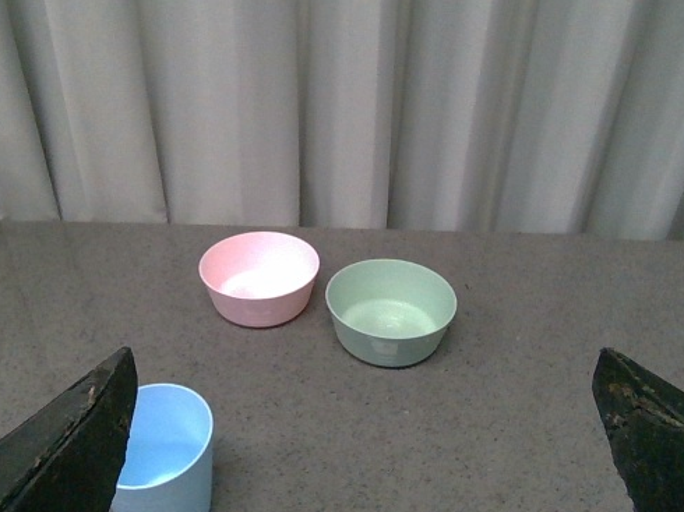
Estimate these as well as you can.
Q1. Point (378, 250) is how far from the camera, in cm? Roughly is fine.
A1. about 67 cm

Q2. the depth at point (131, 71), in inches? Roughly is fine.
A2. about 24 in

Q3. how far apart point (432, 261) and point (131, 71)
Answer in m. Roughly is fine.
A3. about 0.41 m

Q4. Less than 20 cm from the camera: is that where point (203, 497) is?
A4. no

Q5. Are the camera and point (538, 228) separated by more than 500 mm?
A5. yes

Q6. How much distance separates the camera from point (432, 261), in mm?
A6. about 654 mm

